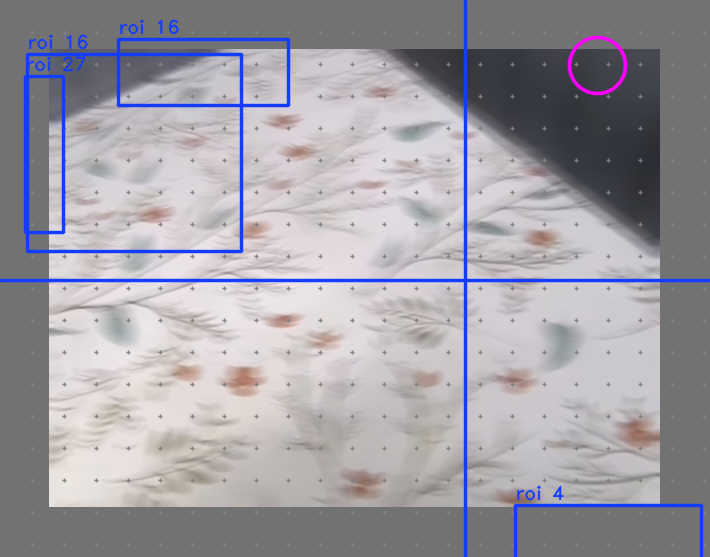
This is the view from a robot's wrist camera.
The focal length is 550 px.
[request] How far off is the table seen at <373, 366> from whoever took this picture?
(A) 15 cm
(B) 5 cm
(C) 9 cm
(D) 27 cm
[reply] D
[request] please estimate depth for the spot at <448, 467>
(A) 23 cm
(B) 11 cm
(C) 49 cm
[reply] A
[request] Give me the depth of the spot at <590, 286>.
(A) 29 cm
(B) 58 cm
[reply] A
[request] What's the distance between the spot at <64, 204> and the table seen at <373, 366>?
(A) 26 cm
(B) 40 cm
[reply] A
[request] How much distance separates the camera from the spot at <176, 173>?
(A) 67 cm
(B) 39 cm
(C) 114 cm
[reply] B
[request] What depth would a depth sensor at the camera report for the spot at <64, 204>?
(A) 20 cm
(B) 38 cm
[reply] B
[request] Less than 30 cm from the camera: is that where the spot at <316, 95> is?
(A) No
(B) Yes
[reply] A
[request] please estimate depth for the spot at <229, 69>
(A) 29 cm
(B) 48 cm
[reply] B
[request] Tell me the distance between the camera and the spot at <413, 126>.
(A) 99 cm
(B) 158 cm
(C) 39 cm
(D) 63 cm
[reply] C
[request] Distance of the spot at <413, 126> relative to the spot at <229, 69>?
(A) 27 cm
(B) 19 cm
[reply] B
